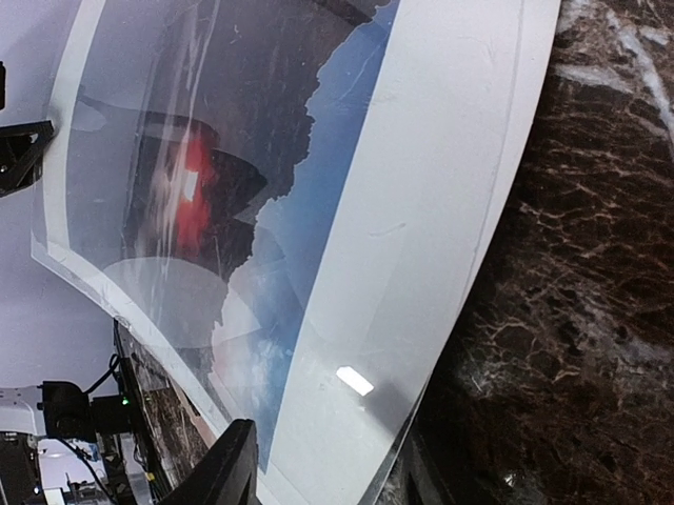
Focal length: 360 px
front-most of the spot at (x=460, y=420), the spot at (x=572, y=203) ... The spot at (x=572, y=203).
the spot at (x=509, y=477) observed depth ... 7.4 cm.
nearer of the spot at (x=464, y=436) and the spot at (x=31, y=165) ... The spot at (x=464, y=436).
lens-to-spot at (x=558, y=491) distance ... 6.3 cm.
depth to the spot at (x=266, y=215) ... 15.1 cm.
